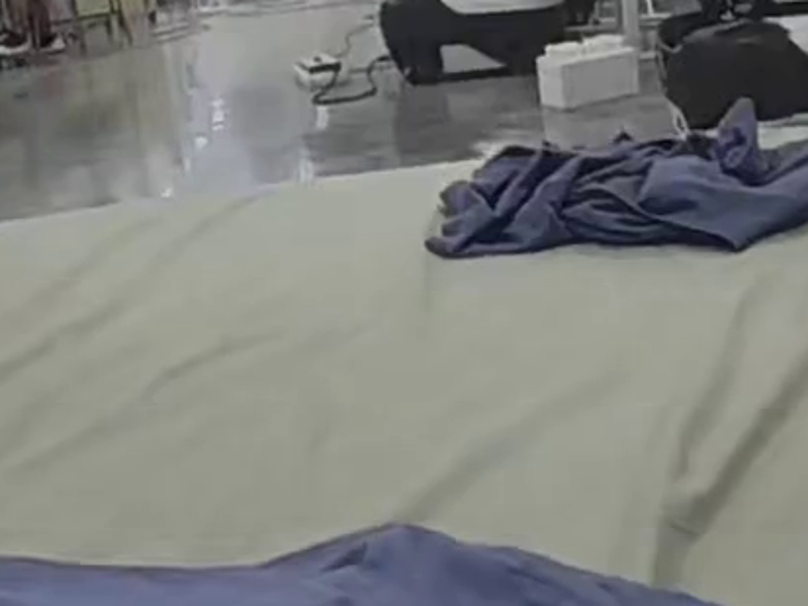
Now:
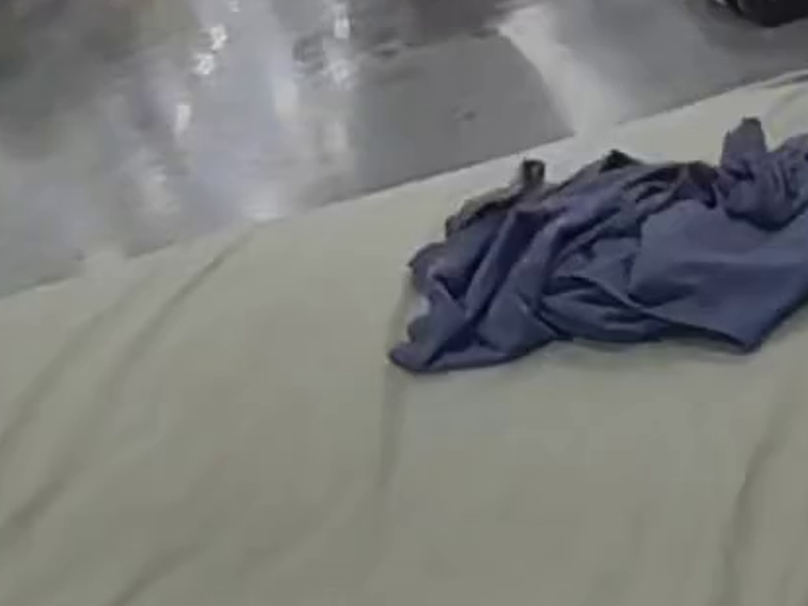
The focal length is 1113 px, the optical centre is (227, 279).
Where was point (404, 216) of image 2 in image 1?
[431, 180]
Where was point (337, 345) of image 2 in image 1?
[372, 244]
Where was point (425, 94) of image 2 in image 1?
hidden
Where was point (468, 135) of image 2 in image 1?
hidden
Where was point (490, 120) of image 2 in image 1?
hidden
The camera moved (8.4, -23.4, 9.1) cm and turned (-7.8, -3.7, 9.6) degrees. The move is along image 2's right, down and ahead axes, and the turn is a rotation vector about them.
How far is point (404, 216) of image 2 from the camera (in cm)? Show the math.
Same point in image 1: (431, 180)
Lens distortion: small
Corrected for the turn = (431, 180) rotated by (7.8, 3.7, -9.6) degrees = (479, -18)
Shift in y = -18 - 216 = -234 px
Pixels from centre = -18 - 279 = -297 px
Depth = (focal length · move down - pixels from centre · move ahead) / shift = (1113 · (-23.4) - (-297) · 9.1) / (-234) = (-26044.2 - (-2702.7)) / (-234) = -23341.5 / (-234) = 99.8 cm
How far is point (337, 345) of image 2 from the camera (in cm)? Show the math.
Same point in image 1: (372, 244)
Lens distortion: small
Corrected for the turn = (372, 244) rotated by (7.8, 3.7, -9.6) degrees = (427, 60)
Shift in y = 60 - 345 = -285 px
Pixels from centre = 60 - 279 = -219 px
Depth = (focal length · move down - pixels from centre · move ahead) / shift = (1113 · (-23.4) - (-219) · 9.1) / (-285) = (-26044.2 - (-1992.9)) / (-285) = -24051.3 / (-285) = 84.4 cm
